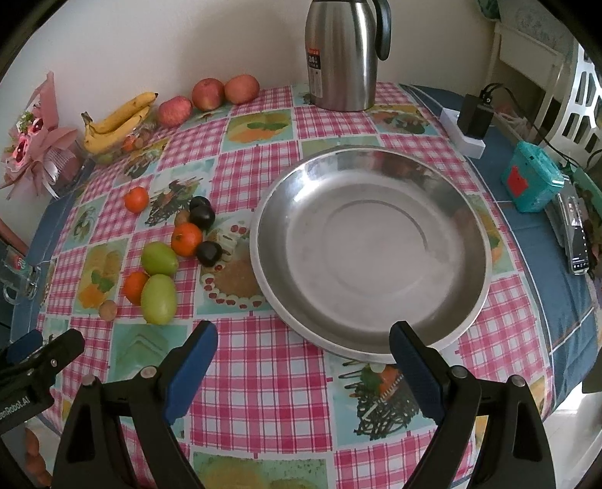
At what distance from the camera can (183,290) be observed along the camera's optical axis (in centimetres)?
21.9

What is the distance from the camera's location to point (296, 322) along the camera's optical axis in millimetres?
162

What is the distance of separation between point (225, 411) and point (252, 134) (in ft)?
1.208

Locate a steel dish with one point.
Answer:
(370,339)

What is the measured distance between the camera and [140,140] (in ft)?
1.274

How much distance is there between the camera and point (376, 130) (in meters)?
0.323

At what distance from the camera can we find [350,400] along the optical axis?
5.96 inches

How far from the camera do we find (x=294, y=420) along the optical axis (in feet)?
0.479

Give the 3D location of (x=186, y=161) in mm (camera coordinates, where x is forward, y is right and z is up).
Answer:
(333, -185, 138)

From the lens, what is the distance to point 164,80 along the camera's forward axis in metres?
0.378

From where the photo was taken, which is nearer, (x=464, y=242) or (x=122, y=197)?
(x=464, y=242)

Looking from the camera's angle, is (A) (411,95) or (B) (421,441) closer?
(B) (421,441)

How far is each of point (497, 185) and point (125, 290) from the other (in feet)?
1.650

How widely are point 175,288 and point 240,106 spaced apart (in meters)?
0.397

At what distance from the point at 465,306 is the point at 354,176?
18.5cm

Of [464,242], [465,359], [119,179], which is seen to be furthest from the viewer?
[119,179]

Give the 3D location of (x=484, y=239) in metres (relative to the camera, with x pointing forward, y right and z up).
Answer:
(0.178, 0.178, 0.008)

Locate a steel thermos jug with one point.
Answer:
(341, 58)

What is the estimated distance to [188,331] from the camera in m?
0.196
